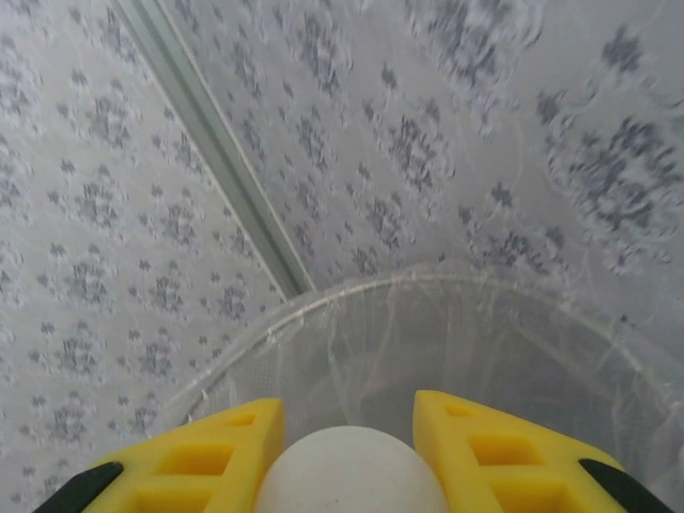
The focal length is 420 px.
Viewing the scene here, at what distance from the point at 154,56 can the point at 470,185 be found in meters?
0.367

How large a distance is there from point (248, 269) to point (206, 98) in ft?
0.732

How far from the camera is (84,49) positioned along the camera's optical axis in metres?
0.401

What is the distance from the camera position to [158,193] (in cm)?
47.3

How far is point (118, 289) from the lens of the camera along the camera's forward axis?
0.474 metres

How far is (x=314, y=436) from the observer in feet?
0.233

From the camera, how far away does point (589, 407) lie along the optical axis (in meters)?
0.200

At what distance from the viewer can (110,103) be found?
1.392 feet

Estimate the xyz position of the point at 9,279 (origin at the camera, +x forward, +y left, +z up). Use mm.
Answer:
(414, 335, -23)

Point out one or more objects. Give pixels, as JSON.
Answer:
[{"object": "bin", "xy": [449, 283]}]

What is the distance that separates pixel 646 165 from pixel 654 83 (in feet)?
0.096

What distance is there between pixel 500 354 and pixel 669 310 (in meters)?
0.091

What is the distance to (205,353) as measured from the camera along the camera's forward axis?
557mm

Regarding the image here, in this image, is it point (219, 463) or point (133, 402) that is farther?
point (133, 402)

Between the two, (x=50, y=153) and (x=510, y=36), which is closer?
(x=510, y=36)

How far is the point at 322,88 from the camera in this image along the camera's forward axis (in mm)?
280

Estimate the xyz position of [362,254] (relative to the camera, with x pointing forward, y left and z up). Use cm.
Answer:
(39.5, -1.8, 0.2)

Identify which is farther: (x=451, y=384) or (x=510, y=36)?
(x=451, y=384)
